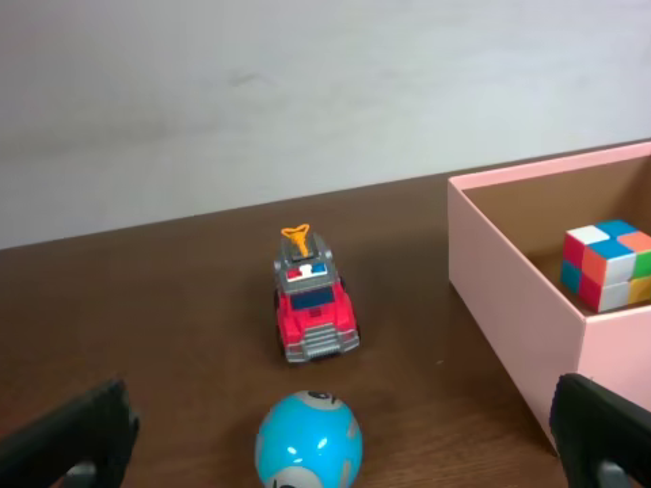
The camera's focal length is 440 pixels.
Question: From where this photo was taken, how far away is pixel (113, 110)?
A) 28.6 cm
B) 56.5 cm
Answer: B

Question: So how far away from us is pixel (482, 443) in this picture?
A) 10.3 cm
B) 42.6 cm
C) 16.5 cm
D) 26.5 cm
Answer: D

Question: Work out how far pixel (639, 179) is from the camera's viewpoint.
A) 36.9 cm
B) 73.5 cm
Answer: A

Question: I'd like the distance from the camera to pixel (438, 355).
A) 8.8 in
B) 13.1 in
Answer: B

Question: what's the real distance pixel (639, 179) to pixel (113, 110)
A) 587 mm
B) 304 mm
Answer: A

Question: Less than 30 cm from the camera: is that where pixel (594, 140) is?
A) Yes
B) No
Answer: B

